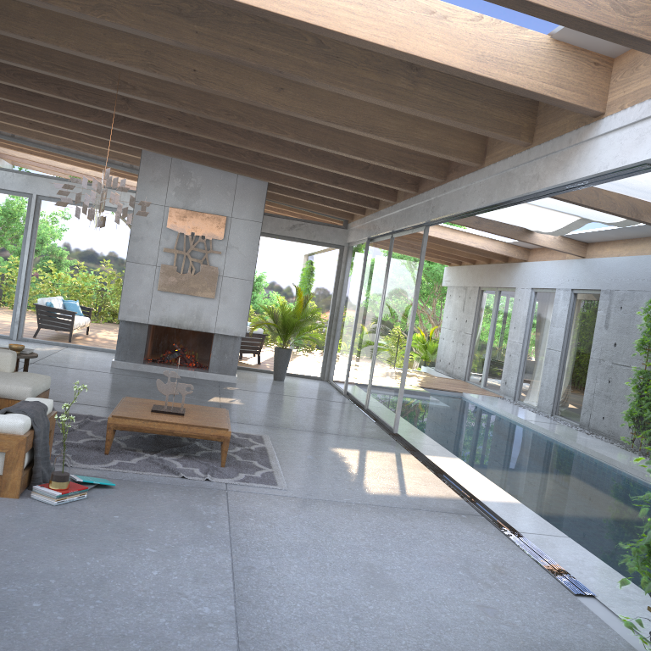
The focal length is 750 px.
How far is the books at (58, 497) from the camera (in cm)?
510.1
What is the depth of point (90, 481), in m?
5.460
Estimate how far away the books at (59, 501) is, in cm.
508.1
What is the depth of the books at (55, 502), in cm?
508.7
